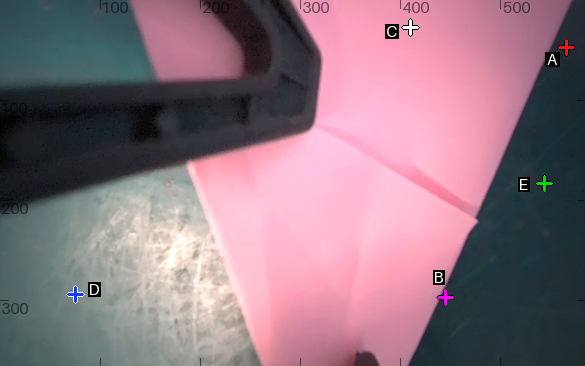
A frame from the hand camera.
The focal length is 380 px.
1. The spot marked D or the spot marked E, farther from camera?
the spot marked D
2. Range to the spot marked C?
0.104 metres
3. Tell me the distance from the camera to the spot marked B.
0.112 metres
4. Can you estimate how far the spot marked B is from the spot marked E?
0.043 metres
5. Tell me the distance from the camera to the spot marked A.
0.103 metres
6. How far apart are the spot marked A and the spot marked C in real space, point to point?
0.046 metres
